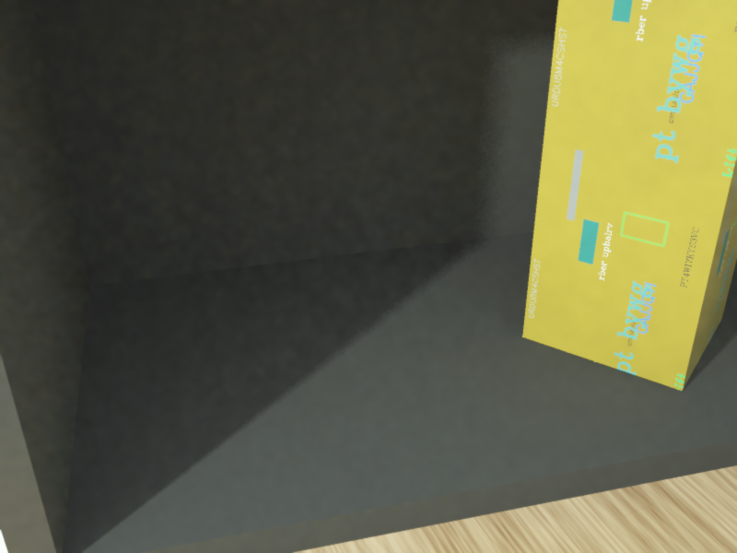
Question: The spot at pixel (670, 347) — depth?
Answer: 35.5cm.

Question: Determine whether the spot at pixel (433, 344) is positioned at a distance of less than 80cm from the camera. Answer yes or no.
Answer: Yes.

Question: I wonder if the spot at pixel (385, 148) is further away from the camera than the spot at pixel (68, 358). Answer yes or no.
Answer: Yes.

